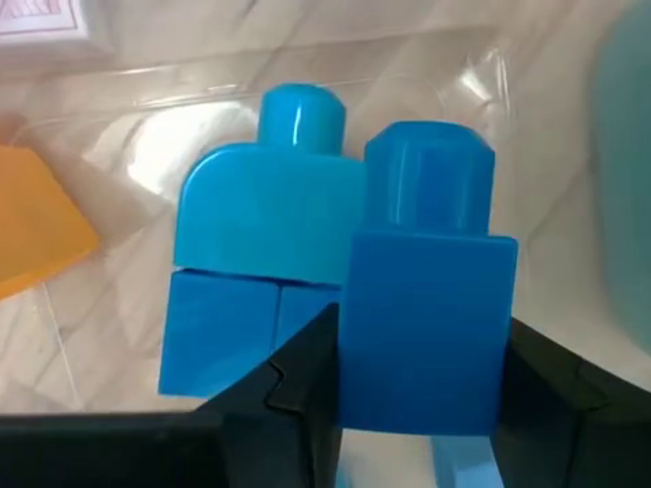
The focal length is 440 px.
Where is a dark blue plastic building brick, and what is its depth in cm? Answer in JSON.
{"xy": [426, 311], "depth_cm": 8.0}
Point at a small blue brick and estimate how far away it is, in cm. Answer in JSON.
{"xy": [221, 320], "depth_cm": 13.2}
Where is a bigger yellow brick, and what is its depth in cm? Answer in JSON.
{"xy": [15, 232], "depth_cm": 11.6}
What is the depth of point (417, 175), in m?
0.084
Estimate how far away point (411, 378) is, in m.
0.081
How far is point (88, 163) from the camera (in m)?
0.150
